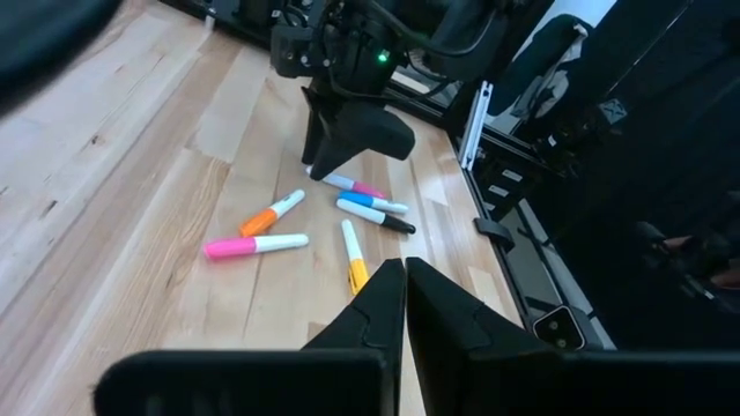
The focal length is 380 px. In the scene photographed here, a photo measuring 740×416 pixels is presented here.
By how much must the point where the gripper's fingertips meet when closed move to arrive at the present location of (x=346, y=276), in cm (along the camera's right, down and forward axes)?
(-3.2, 3.7, 21.2)

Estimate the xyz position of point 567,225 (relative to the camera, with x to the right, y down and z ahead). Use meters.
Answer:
(1.246, 0.092, 2.386)

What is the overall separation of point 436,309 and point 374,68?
0.903 feet

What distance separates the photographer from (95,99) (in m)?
0.326

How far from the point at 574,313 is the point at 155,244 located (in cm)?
36.3

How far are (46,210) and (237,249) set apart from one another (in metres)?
0.120

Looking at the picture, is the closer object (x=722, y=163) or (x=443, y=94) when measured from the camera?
(x=443, y=94)

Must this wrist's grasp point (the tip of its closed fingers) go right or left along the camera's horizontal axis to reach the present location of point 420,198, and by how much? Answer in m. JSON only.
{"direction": "right", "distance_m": 0.050}

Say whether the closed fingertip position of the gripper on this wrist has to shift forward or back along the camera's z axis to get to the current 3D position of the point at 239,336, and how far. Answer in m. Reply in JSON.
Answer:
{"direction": "forward", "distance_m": 0.132}

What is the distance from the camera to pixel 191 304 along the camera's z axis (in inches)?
9.50

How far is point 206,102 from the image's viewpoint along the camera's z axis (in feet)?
1.313

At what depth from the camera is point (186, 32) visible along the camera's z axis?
0.487 metres

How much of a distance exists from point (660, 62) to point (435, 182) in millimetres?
2263

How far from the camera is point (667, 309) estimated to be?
68.14 inches

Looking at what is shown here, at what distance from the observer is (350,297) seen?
1.013 feet

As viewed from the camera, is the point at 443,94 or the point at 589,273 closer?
the point at 443,94

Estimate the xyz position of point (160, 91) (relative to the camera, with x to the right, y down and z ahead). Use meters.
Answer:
(-0.215, -0.121, 0.376)

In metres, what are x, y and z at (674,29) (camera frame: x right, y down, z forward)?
(1.644, -0.991, 2.015)

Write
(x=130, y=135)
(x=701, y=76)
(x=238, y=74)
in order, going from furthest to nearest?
1. (x=701, y=76)
2. (x=238, y=74)
3. (x=130, y=135)

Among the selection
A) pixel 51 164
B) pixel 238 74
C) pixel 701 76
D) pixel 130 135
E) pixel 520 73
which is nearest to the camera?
pixel 51 164

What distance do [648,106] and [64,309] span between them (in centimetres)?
258.0

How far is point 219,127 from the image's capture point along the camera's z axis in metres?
0.381

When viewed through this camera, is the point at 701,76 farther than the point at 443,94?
Yes

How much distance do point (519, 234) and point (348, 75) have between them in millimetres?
2419

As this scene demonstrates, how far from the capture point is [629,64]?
7.214 feet

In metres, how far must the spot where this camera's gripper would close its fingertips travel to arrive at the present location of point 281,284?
0.196

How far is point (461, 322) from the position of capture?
6.7 cm
